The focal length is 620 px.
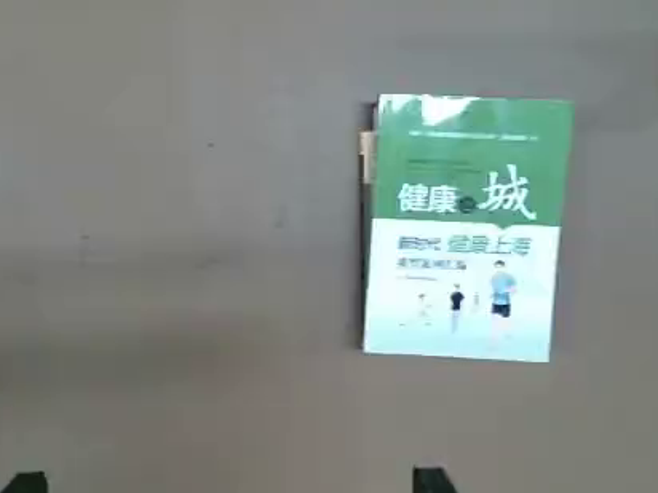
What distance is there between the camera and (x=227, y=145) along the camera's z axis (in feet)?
1.939

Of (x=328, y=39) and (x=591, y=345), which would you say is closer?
(x=328, y=39)

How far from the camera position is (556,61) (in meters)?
0.605

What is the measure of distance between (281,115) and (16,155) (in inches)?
10.28

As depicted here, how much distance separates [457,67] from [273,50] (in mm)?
174

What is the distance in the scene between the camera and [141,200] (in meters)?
0.590

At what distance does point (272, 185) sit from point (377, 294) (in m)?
0.145

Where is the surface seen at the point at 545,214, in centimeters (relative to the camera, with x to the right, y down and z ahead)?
(19.4, -2.9, 57.8)

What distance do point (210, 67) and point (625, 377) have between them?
0.513 meters

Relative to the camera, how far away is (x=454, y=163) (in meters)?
0.569

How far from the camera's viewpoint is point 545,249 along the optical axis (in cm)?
58.1

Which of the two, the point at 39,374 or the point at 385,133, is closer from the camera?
the point at 385,133

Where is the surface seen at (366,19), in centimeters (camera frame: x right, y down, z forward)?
(3.4, -21.3, 58.8)

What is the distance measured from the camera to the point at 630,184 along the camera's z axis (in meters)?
0.624

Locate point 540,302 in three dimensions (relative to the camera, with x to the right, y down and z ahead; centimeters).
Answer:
(19.3, 5.2, 58.6)

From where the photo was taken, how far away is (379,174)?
1.856 ft

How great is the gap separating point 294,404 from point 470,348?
182 mm

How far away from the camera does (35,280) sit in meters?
0.591

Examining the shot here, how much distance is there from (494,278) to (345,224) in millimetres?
146

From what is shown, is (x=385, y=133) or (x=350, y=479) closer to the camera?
(x=385, y=133)

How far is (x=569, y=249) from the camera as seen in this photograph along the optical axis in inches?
24.68
